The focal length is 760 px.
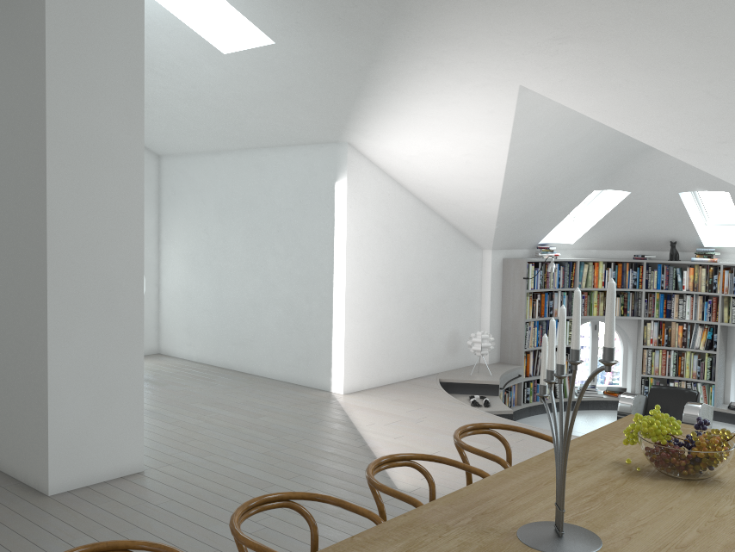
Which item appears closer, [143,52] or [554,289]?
[143,52]

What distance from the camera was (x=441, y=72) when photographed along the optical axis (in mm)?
5983

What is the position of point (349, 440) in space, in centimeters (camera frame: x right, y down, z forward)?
(-15, 135, 630)

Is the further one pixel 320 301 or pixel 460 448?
pixel 320 301

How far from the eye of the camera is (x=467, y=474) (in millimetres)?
3837

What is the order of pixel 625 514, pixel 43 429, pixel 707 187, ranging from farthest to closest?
pixel 707 187 → pixel 43 429 → pixel 625 514

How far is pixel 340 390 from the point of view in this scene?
799 centimetres

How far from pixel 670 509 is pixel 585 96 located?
3.73 m

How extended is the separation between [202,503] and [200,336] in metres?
4.87

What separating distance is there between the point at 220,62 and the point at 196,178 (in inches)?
110

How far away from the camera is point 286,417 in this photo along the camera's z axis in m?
6.99

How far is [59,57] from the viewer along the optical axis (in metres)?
4.76

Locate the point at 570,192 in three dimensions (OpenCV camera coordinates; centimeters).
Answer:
(235, -97, 888)

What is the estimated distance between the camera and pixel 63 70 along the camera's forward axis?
4.78 m

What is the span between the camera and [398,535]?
96.5 inches

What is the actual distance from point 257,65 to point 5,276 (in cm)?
286

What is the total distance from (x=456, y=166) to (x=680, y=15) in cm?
320

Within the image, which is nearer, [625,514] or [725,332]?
[625,514]

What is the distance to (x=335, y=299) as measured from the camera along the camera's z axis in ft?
26.2

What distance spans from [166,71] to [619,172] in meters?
5.19

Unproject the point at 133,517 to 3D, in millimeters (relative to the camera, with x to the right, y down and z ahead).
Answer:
(-1403, 1452, 4566)

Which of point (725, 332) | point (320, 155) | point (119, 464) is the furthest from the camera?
point (725, 332)

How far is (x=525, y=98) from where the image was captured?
6096mm
